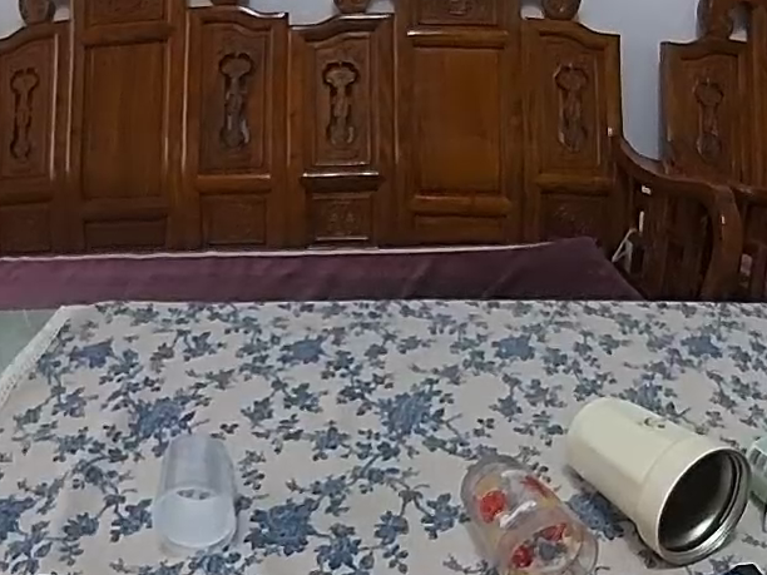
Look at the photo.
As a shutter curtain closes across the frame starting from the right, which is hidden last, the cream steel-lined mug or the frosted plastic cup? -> the frosted plastic cup
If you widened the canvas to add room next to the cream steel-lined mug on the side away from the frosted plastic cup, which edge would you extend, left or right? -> right
